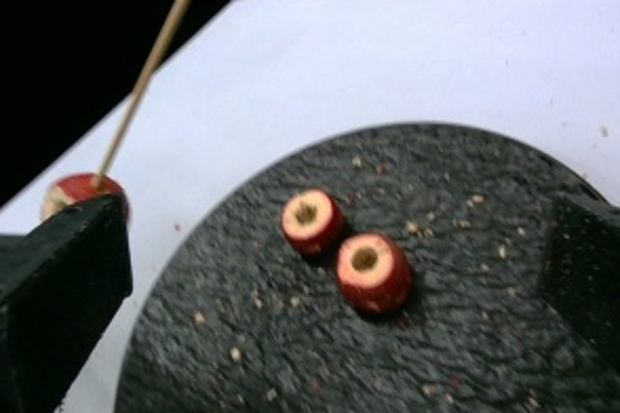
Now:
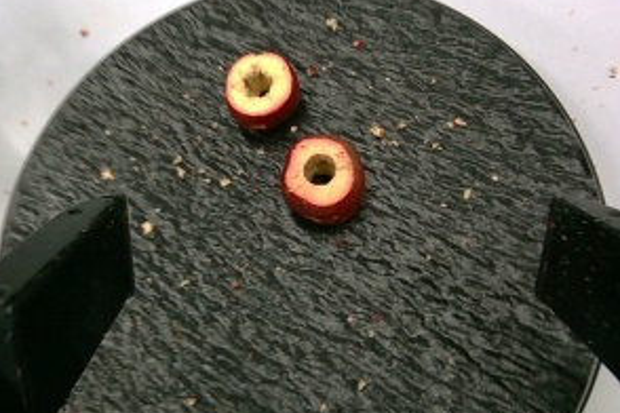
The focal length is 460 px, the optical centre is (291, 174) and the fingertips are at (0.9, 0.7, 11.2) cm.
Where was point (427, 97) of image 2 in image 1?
[445, 191]
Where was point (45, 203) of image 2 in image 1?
[151, 349]
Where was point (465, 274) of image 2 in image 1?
[522, 320]
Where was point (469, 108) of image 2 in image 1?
[481, 186]
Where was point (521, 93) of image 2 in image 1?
[519, 161]
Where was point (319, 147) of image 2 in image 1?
[360, 242]
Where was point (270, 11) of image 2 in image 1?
[310, 167]
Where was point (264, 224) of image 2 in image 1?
[333, 327]
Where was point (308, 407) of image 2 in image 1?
out of view
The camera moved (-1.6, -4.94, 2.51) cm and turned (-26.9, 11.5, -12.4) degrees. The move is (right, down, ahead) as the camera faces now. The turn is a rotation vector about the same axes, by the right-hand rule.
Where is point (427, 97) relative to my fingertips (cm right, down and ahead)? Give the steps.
Same point in image 1: (445, 191)
Lens distortion: small
Without the rotation = (445, 191) rotated by (26.9, -11.5, 12.4) degrees = (372, -7)
Disparity in y = -7 - 97 = -104 px
Pixels from centre = -7 - 174 = -181 px
Depth = (focal length * move down - pixels from centre * move ahead) / disparity = (460 * (-4.94) - (-181) * 2.51) / (-104) = (-2272.4 - (-454.31)) / (-104) = -1818.09 / (-104) = 17.5 cm
Right of the camera = (x - centre x) * depth / focal length = (427 - 291) * 17.5 / 460 = 5.2 cm
Down from the camera = (y - centre y) * depth / focal length = (97 - 174) * 17.5 / 460 = -2.9 cm
From the fingertips = (right, down, depth) - fingertips = (5.2, -2.9, 17.5) - (0.9, 0.7, 11.2) = (4.3, -3.6, 6.3) cm
Would the fingertips close on that exact spot? no
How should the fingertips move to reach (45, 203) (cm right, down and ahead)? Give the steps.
Same point in image 1: (151, 349)
Lens distortion: small
Without the rotation = (151, 349) rotated by (26.9, -11.5, 12.4) degrees = (38, 86)
Disparity in y = 86 - 203 = -117 px
Pixels from centre = 86 - 174 = -88 px
Depth = (focal length * move down - pixels from centre * move ahead) / disparity = (460 * (-4.94) - (-88) * 2.51) / (-117) = (-2272.4 - (-220.88)) / (-117) = -2051.52 / (-117) = 17.5 cm
Right of the camera = (x - centre x) * depth / focal length = (45 - 291) * 17.5 / 460 = -9.4 cm
Down from the camera = (y - centre y) * depth / focal length = (203 - 174) * 17.5 / 460 = 1.1 cm
From the fingertips = (right, down, depth) - fingertips = (-9.4, 1.1, 17.5) - (0.9, 0.7, 11.2) = (-10.3, 0.4, 6.3) cm
Would the fingertips close on that exact spot? no
